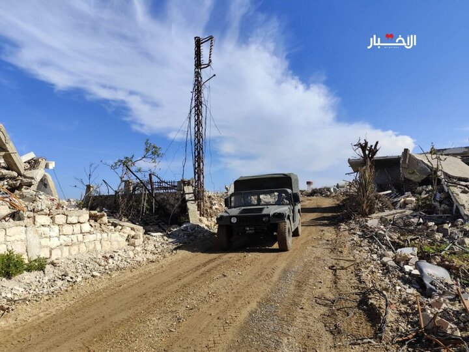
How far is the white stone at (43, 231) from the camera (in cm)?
734.4
